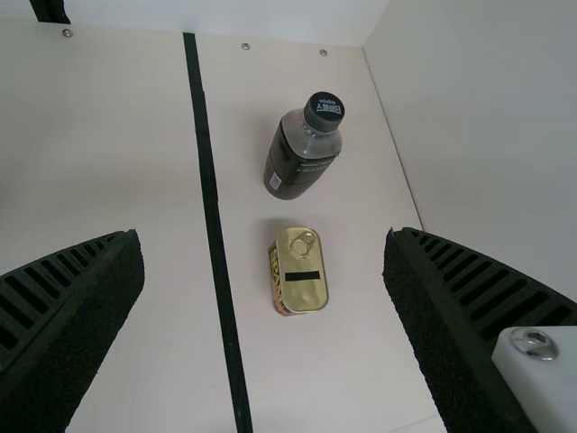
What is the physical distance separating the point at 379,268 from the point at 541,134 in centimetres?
24.6

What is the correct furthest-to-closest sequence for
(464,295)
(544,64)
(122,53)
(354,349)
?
(122,53), (354,349), (544,64), (464,295)

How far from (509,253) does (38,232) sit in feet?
1.772

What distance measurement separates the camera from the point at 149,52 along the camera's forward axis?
20.54 inches

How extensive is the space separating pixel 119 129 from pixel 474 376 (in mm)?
497

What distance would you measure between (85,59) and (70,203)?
220mm

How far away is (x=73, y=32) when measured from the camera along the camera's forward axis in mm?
500

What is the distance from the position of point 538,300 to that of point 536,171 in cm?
37.5

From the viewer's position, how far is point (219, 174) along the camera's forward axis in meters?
0.479

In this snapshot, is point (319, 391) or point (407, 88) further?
point (407, 88)

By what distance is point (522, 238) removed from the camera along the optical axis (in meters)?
0.398

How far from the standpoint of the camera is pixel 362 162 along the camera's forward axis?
1.827ft

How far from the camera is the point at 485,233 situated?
443 mm

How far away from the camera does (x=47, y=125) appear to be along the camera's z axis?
438 millimetres

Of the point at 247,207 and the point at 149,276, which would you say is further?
the point at 247,207

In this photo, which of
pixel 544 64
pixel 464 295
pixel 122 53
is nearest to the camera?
pixel 464 295

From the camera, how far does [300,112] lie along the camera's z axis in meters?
0.390

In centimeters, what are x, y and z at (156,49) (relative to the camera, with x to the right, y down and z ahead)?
(-19.9, -25.1, 52.8)

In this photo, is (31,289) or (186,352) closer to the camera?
(31,289)

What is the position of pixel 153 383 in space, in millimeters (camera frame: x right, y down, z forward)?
(-141, 175, 366)

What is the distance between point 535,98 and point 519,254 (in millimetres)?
172

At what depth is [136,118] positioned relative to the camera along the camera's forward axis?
47.6cm

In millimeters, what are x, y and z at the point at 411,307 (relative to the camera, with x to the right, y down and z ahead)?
(32, 24, 93)
